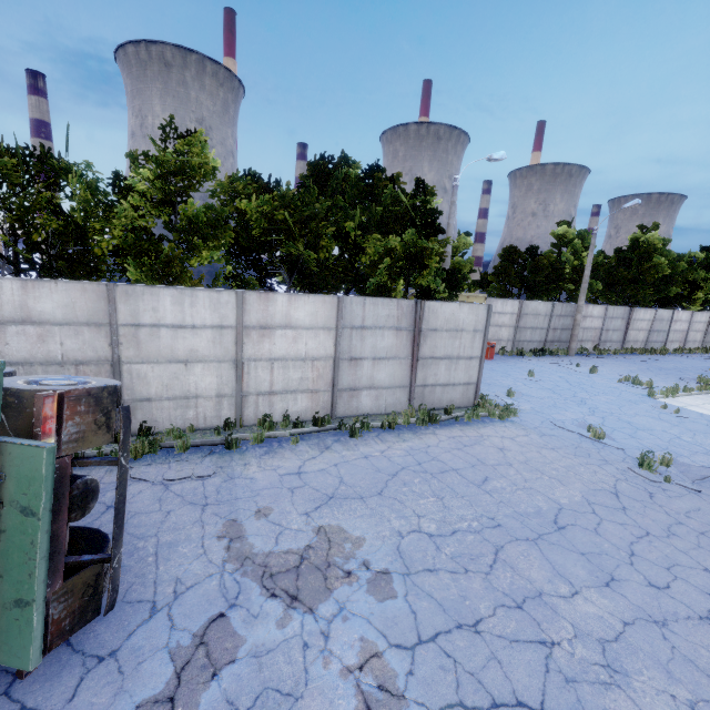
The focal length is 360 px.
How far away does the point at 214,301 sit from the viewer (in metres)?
8.83

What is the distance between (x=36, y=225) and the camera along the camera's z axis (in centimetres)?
894

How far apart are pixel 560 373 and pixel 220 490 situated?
19.2 metres

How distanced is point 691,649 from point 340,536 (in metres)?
4.78

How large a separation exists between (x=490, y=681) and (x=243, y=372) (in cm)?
787

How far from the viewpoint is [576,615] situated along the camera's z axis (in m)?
4.82

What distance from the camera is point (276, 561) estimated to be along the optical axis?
210 inches

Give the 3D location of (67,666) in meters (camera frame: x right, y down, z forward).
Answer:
(-3.05, 3.30, 3.77)

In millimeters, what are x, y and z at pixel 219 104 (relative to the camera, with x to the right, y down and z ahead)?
(-27850, -51266, 72750)

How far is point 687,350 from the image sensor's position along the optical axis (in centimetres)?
3297

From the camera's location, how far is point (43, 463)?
10.0 feet

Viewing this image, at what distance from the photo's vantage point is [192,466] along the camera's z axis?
7.73m

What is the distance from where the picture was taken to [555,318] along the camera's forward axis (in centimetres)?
2561

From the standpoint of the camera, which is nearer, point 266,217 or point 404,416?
point 404,416

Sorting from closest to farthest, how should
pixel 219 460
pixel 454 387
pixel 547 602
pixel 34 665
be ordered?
pixel 34 665, pixel 547 602, pixel 219 460, pixel 454 387

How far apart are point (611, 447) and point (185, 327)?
12.3 metres

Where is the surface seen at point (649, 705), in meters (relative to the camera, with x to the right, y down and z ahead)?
(3.17, 3.76, 3.82)

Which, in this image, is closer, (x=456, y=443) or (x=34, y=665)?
(x=34, y=665)

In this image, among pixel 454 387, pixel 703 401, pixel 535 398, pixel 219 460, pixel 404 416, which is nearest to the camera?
pixel 219 460

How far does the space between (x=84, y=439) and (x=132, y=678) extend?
2.53 m

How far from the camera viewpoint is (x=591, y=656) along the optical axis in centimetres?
429

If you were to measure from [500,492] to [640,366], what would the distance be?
22.7m
